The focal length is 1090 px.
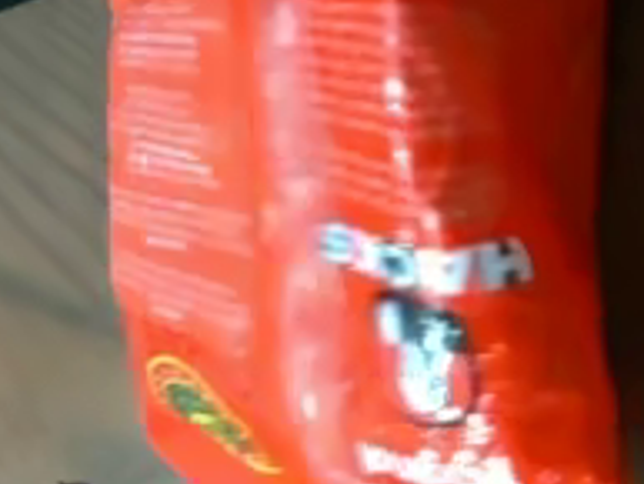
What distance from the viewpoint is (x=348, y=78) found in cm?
12.5

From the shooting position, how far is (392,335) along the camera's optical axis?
5.13 inches

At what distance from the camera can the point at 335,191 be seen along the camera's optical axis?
5.15 inches

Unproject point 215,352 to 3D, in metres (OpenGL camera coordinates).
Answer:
(-0.015, -0.016, -0.162)

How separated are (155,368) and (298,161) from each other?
0.06 meters

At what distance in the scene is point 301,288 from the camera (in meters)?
0.14

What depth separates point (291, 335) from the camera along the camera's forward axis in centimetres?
14.3

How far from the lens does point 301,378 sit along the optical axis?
144mm

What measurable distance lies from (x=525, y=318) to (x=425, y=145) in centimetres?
2.3

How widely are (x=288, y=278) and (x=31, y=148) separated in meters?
0.12

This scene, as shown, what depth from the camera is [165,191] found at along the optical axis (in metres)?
0.17

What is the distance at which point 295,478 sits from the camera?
15.8 centimetres

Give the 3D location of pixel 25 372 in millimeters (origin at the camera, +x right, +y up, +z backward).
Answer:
(-66, -29, -264)

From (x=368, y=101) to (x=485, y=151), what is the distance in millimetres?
14

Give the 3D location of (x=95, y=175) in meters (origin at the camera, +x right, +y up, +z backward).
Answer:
(-0.045, 0.014, -0.231)

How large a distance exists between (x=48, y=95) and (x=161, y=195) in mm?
82

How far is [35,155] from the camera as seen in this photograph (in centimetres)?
24.5
